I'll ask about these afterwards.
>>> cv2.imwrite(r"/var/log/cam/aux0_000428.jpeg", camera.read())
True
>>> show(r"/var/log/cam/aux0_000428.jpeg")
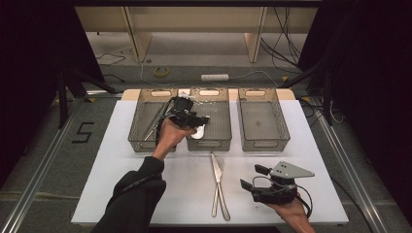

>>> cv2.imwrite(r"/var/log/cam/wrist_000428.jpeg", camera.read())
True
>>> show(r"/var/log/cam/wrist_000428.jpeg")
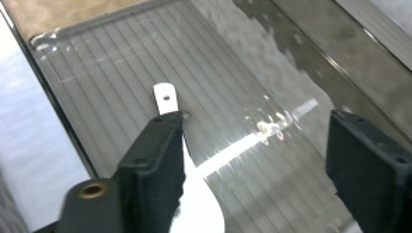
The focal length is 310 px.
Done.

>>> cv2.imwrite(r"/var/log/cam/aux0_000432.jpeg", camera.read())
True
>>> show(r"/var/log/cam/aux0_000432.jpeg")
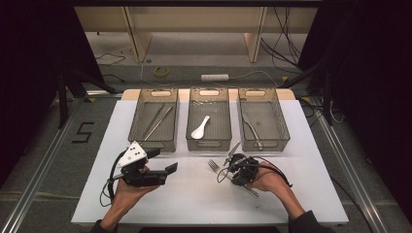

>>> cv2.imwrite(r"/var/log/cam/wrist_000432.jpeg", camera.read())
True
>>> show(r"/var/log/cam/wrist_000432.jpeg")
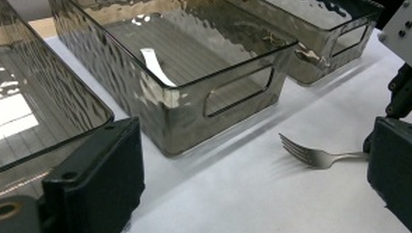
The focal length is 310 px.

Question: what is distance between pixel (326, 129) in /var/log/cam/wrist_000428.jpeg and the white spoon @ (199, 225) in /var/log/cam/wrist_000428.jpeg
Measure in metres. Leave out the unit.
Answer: 0.114

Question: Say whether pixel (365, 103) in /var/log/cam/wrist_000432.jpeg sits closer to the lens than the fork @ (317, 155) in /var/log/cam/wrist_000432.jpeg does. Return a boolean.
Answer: False

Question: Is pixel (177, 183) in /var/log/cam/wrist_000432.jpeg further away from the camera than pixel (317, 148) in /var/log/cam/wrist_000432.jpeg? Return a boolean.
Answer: False

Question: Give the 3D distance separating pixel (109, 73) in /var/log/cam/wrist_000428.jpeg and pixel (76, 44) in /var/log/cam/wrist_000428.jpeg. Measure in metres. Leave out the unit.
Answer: 0.042

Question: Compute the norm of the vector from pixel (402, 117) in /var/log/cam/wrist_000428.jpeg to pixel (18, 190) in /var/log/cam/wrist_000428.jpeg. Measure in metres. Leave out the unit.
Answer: 0.266

